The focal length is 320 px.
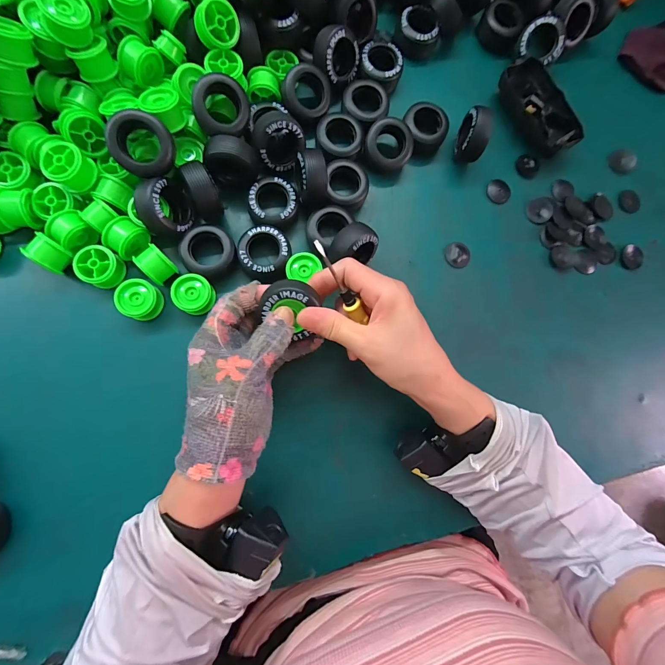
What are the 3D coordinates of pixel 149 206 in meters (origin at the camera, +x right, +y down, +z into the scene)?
(-0.154, -0.107, 0.274)

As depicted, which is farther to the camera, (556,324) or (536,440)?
(556,324)

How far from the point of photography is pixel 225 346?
0.240 metres

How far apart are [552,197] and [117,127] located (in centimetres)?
43.6

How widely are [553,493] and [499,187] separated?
12.10 inches

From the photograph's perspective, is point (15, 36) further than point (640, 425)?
No

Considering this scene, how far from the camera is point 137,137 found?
11.58 inches

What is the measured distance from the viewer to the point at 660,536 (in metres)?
0.976

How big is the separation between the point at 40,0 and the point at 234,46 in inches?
5.48

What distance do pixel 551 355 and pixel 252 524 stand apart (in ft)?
1.129

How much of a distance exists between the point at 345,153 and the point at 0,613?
1.630 feet

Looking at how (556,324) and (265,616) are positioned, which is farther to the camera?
(556,324)

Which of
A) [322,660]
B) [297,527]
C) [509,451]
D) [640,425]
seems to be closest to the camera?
[322,660]

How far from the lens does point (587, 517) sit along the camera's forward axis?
0.256 m

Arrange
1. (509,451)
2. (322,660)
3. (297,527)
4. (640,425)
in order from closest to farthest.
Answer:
(322,660)
(509,451)
(297,527)
(640,425)

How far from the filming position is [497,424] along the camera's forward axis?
0.251 m

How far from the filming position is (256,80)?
1.040 ft

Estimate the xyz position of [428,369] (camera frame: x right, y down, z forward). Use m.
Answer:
(0.070, 0.027, 0.237)

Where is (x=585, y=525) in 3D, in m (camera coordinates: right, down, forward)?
(0.198, 0.151, 0.254)

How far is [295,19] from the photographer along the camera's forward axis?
0.312 meters

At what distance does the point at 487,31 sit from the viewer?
0.378 m

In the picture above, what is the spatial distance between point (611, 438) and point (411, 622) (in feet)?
0.944

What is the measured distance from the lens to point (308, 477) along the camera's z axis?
0.309 meters
